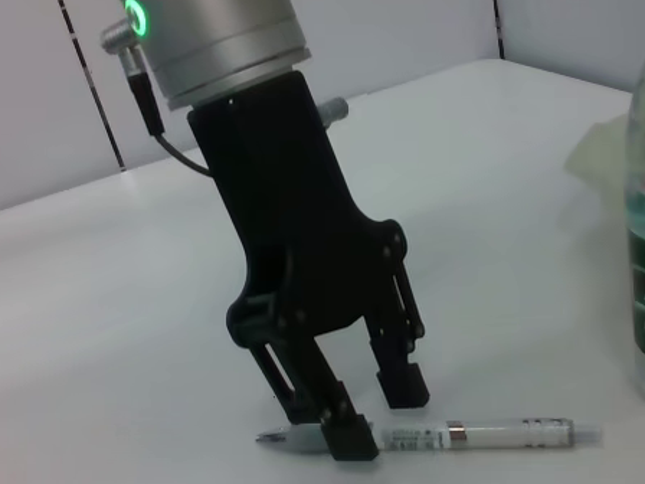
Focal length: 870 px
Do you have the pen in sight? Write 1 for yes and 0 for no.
1
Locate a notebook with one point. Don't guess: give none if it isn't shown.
none
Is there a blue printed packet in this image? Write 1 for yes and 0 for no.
0
